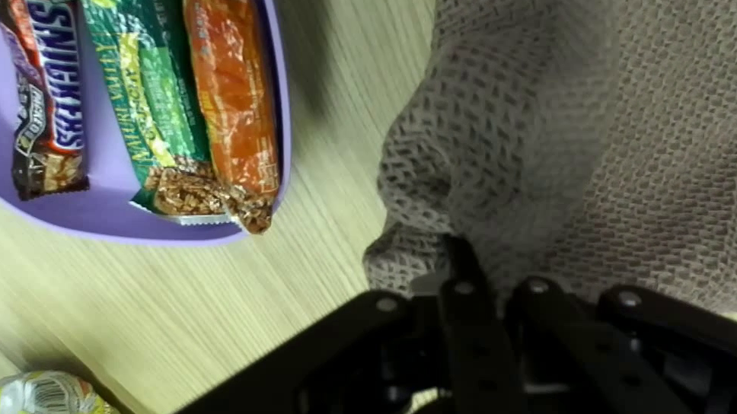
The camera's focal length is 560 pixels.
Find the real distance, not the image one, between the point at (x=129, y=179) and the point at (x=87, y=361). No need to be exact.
about 19 centimeters
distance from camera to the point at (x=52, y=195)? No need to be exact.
about 31 centimeters
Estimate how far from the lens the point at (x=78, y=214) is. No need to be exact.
about 31 centimeters
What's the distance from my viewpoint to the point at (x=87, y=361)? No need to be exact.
about 42 centimeters
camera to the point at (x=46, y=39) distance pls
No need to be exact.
about 24 centimeters
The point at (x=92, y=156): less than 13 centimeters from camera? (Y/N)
N
